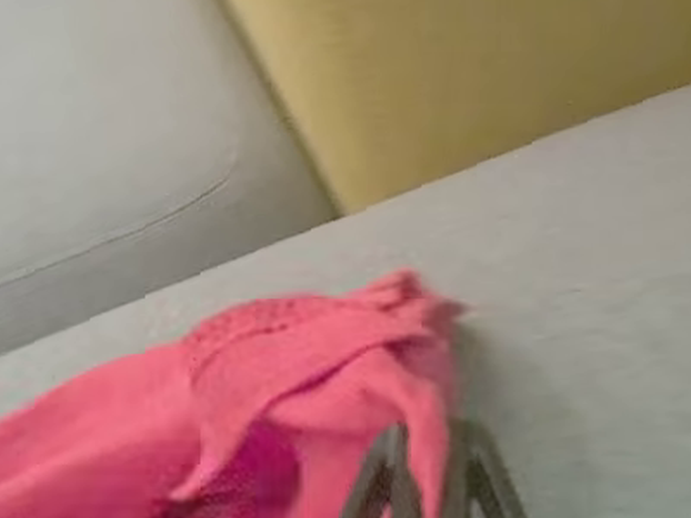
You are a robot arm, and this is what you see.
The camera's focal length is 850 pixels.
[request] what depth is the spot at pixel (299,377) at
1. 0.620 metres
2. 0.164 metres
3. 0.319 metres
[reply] 2
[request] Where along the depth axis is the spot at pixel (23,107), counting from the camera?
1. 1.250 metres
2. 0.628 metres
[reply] 2
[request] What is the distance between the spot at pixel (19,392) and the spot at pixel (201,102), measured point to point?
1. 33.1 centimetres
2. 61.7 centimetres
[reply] 1
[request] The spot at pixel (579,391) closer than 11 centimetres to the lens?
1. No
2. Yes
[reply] 1
